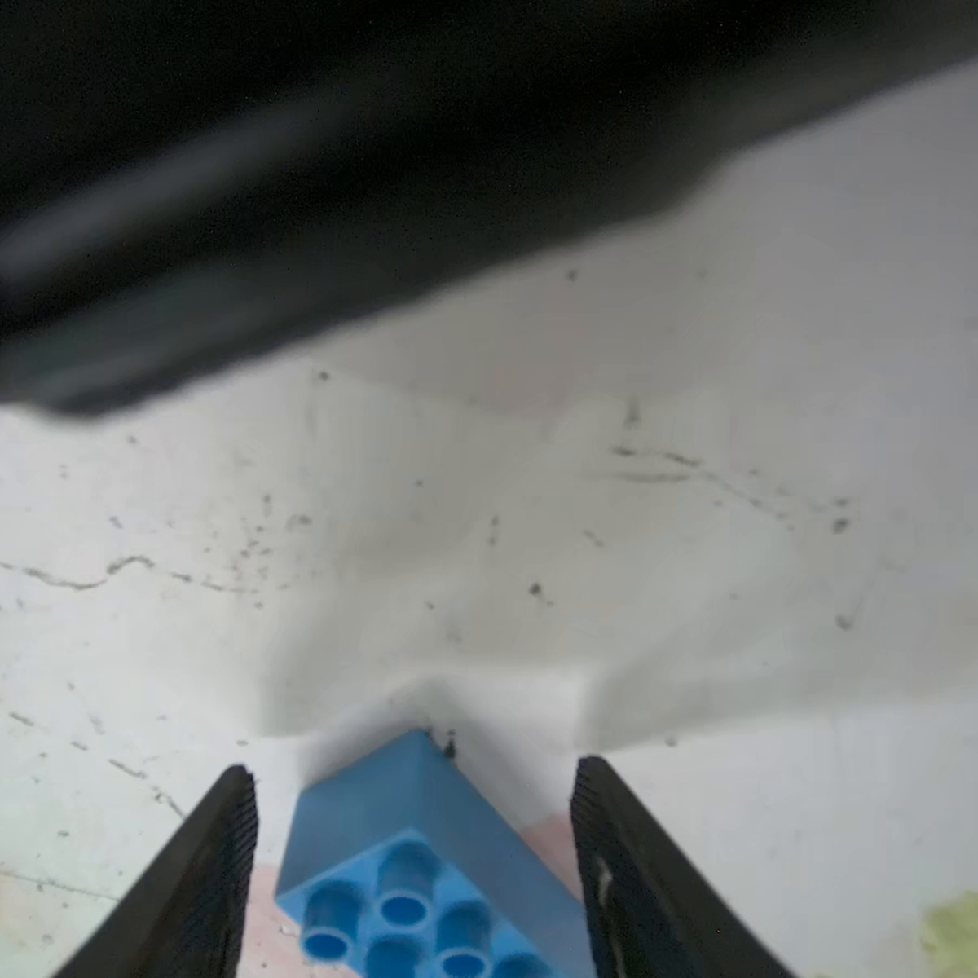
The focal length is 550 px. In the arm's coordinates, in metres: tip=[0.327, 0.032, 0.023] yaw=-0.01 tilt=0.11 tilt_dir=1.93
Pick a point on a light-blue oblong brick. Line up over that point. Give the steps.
Light-blue oblong brick: at (396, 845)
Where the gripper would land: (412, 791)
Error right in the image ≈ -0.003 m
Error up in the image ≈ -0.002 m
Image right, in the arm's axes = (cos(yaw), sin(yaw)) = (cos(-0.01), sin(-0.01)) = (1.000, -0.010)
Image up, in the arm's axes = (-sin(yaw), cos(yaw)) = (0.010, 1.000)
Move = error right × image right + error up × image up = -0.003 × (1.000, -0.010) + (-0.002) × (0.010, 1.000) = (-0.003, -0.002) m
Goal = tip + move = (0.327, 0.032) + (-0.003, -0.002) = (0.324, 0.030) m
Length of the move = √((-0.003)² + (-0.002)²) = 0.004 m
Lined up already (within 0.02 m)? 0.004 < 0.02, so yes
